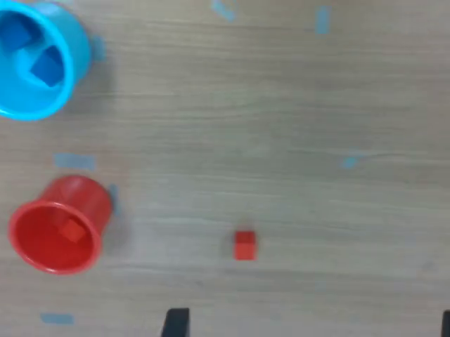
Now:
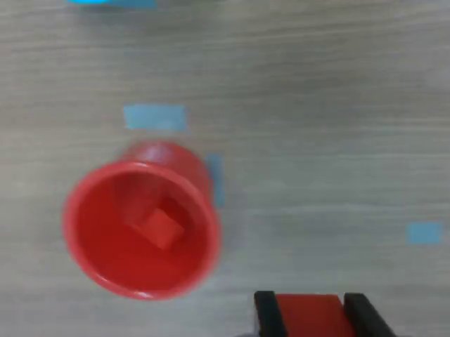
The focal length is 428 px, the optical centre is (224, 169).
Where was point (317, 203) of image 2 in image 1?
[181, 219]
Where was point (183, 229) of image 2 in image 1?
[91, 232]
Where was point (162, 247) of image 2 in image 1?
[77, 242]
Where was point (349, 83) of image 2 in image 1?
[196, 151]
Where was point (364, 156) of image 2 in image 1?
[208, 193]
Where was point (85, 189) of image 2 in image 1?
[22, 214]
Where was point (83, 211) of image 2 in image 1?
[22, 224]
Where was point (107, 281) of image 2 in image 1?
[38, 265]
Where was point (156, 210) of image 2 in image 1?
[73, 220]
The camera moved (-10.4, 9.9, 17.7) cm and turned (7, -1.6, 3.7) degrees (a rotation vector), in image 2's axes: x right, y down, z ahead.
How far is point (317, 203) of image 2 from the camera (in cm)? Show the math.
In image 1: (181, 219)
Lens distortion: small
Without the rotation = (181, 219) rotated by (-7, 1.6, -3.7) degrees = (197, 275)
Parallax in x = 197 - 317 = -120 px
Pixels from centre = 197 - 224 = -27 px
Depth = (focal length * move right - pixels from centre * move ahead) / parallax = (428 * (-10.4) - (-27) * 17.7) / (-120) = (-4451.2 - (-477.9)) / (-120) = -3973.3 / (-120) = 33.1 cm
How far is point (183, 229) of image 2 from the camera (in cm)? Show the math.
In image 1: (91, 232)
Lens distortion: small
Without the rotation = (91, 232) rotated by (-7, 1.6, -3.7) degrees = (107, 294)
Parallax in x = 107 - 183 = -76 px
Pixels from centre = 107 - 224 = -117 px
Depth = (focal length * move right - pixels from centre * move ahead) / parallax = (428 * (-10.4) - (-117) * 17.7) / (-76) = (-4451.2 - (-2070.9)) / (-76) = -2380.3 / (-76) = 31.3 cm
